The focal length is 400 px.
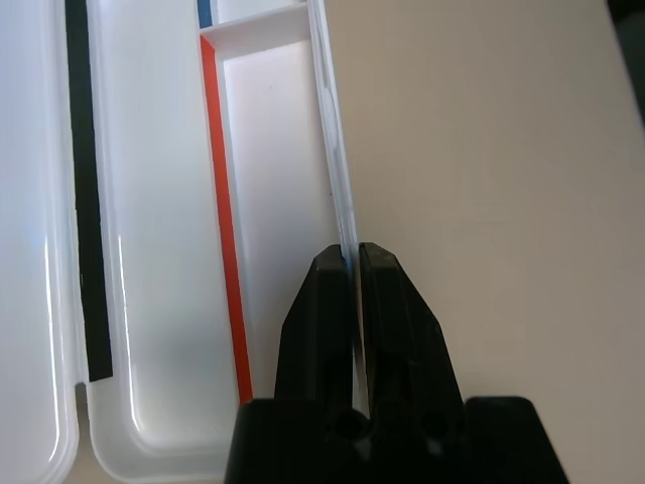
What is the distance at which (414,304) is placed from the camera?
0.091 meters

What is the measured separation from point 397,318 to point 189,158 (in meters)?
0.104

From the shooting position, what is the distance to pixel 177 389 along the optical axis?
0.454ft

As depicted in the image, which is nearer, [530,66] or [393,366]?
[393,366]

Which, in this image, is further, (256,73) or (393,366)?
(256,73)

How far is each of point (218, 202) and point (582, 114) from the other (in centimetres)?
13.9

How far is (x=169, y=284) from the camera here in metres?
0.143

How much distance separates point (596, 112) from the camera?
0.147 m

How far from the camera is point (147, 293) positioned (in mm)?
143

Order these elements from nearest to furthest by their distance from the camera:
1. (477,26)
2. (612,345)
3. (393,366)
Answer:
(393,366), (612,345), (477,26)

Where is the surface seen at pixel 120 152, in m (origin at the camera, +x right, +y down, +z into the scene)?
(-0.077, -0.035, 0.152)

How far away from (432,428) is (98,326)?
0.122 metres

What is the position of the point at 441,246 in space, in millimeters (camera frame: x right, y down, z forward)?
(44, 1, 147)

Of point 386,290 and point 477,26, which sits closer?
point 386,290

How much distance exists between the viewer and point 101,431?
0.131 m

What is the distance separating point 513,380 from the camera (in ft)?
0.442

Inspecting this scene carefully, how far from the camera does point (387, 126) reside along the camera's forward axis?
158 mm

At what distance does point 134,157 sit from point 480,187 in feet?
0.430

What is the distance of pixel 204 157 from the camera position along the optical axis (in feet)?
0.492

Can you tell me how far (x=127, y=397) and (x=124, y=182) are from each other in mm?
78

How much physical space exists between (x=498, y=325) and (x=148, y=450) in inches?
5.03

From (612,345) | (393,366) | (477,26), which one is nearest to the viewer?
(393,366)

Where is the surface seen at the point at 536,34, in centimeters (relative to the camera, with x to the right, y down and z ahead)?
(8.4, -8.2, 15.7)
